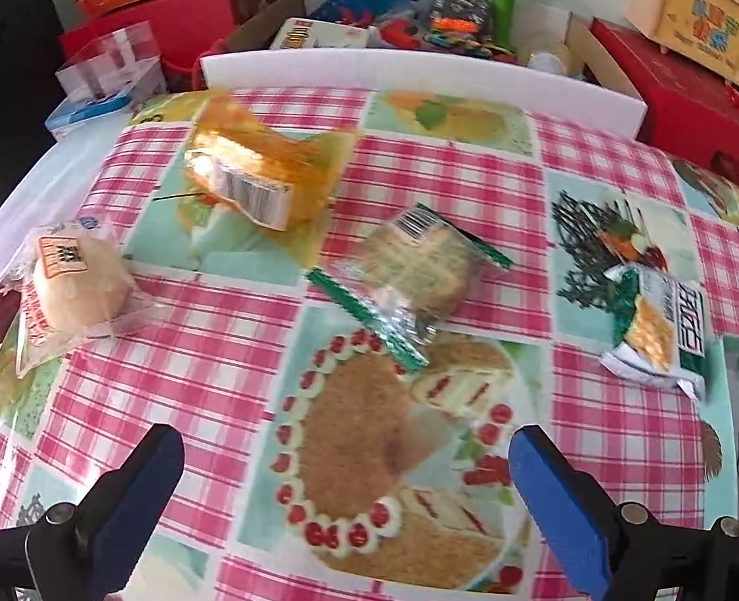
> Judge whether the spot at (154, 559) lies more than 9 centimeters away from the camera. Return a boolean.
true
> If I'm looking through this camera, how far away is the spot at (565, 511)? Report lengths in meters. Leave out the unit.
0.07
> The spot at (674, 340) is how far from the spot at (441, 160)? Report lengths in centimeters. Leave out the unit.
17
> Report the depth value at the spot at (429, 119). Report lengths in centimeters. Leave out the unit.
26
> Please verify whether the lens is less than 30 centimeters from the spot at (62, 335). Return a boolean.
true
